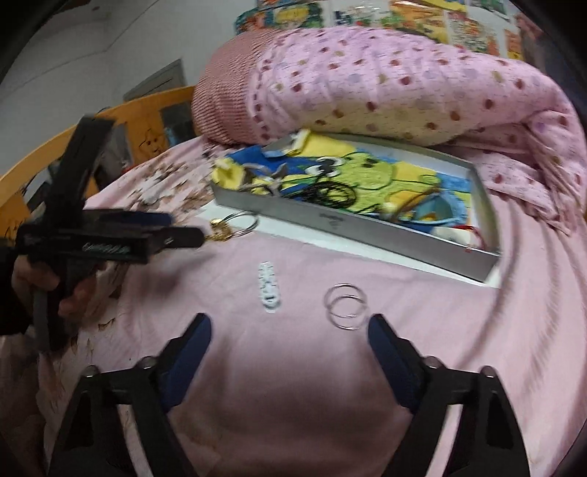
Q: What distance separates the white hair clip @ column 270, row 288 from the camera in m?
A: 0.177m
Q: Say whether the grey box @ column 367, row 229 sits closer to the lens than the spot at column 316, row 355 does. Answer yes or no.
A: no
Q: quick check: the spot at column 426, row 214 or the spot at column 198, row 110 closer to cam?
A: the spot at column 426, row 214
